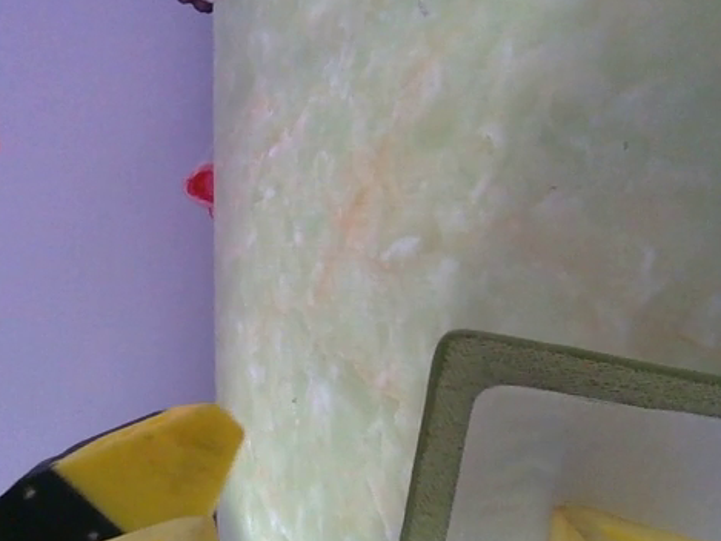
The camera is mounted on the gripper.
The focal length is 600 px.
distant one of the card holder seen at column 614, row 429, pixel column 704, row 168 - Pixel column 704, row 168
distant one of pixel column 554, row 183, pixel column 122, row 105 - Pixel column 122, row 105
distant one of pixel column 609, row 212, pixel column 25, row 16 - Pixel column 25, row 16
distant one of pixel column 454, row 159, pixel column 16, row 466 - Pixel column 16, row 466
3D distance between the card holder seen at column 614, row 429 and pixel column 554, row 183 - 8.8 centimetres
